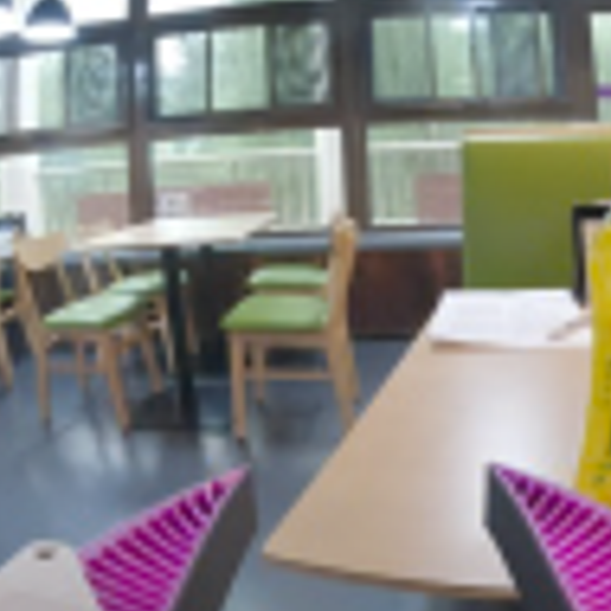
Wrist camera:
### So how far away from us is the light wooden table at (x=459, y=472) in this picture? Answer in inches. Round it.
15 inches

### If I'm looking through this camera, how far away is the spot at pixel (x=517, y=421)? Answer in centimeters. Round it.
44 centimeters

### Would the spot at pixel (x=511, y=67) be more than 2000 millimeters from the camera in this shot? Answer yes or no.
yes

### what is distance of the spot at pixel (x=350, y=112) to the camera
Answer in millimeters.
3119 millimeters

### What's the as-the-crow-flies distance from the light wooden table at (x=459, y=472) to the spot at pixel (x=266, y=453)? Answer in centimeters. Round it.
163 centimeters

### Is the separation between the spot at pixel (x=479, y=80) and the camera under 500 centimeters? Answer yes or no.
yes

